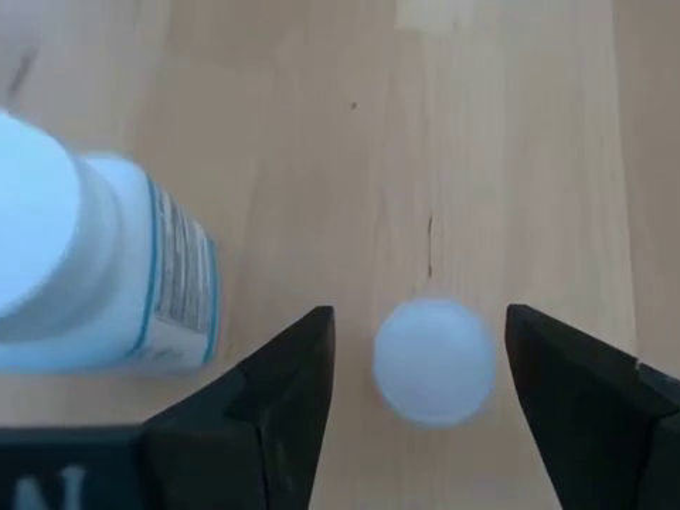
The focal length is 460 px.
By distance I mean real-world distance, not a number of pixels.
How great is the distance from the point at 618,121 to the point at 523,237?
6.6cm

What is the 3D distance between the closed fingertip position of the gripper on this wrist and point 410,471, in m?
0.062

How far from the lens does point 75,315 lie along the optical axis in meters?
0.091

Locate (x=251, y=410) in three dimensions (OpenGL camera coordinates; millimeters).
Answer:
(-12, -21, -63)

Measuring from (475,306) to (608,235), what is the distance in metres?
0.058

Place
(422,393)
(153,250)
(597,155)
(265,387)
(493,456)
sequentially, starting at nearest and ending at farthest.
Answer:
(265,387), (422,393), (153,250), (493,456), (597,155)

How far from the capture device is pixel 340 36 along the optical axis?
0.626 ft

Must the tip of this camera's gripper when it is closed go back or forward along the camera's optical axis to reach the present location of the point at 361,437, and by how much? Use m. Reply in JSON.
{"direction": "forward", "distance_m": 0.040}

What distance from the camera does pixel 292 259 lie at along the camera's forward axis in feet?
0.542

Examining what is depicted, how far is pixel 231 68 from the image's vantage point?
0.619ft

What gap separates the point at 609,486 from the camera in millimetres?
65

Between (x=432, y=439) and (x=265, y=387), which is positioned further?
(x=432, y=439)

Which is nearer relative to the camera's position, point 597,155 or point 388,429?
point 388,429

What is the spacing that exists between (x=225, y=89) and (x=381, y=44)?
0.066m

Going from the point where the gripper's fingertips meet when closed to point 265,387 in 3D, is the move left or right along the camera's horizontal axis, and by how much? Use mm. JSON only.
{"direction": "left", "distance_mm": 32}

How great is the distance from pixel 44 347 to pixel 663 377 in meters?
0.112

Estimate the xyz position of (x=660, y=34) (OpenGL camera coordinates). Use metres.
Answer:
(0.138, 0.095, -0.184)

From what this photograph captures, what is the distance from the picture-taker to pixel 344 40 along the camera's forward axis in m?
0.190

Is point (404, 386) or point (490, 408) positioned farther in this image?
point (490, 408)

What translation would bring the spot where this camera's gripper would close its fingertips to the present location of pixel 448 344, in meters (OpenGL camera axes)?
(0.002, 0.000, 0.014)

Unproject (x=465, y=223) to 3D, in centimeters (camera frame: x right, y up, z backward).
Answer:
(4.6, 1.2, -16.5)

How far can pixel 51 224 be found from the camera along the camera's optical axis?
83mm

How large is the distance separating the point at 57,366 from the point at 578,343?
10.5 cm

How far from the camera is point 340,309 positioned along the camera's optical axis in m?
0.159

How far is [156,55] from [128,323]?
13.3cm

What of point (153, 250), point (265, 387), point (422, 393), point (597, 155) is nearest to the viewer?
point (265, 387)

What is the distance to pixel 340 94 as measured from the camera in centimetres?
18.3
